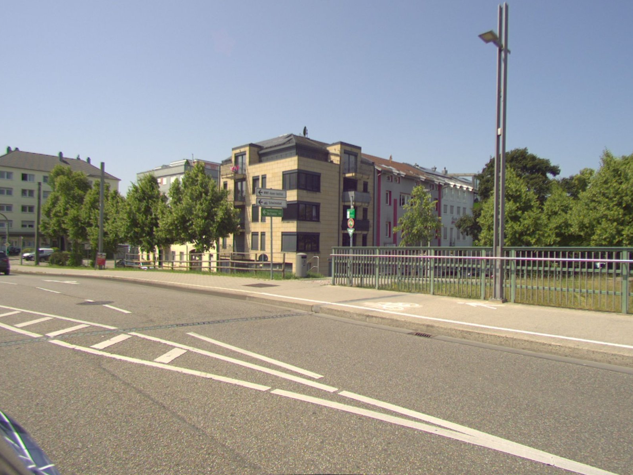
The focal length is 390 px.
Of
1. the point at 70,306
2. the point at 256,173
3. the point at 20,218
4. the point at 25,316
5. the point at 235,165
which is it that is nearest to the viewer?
the point at 25,316

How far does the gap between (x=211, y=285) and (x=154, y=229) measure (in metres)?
13.3

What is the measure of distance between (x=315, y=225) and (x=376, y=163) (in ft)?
48.3

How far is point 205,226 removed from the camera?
23.5 metres

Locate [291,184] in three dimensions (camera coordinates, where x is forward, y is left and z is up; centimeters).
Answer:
(3496, 219, 455)

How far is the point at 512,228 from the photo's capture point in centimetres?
2798

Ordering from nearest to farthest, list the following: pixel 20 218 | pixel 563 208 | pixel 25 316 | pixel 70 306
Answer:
pixel 25 316
pixel 70 306
pixel 563 208
pixel 20 218

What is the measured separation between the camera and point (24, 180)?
7858 centimetres

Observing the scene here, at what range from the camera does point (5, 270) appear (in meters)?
26.9

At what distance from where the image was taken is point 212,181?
25.9m

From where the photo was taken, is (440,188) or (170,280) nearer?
(170,280)

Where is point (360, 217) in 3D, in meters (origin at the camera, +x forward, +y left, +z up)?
(40.17, -4.47, 2.01)

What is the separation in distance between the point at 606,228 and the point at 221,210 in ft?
77.7

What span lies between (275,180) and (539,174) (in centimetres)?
2602

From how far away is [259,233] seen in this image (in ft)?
125

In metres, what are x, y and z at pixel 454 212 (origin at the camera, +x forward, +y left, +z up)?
(53.93, -19.04, 3.31)

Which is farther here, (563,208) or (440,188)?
(440,188)

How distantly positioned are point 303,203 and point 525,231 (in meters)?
17.7

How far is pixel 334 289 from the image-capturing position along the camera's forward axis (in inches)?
500

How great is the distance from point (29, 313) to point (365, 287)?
9.34m

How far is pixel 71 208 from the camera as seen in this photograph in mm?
45446

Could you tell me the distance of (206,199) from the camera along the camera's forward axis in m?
24.7

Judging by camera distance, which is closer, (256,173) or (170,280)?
(170,280)
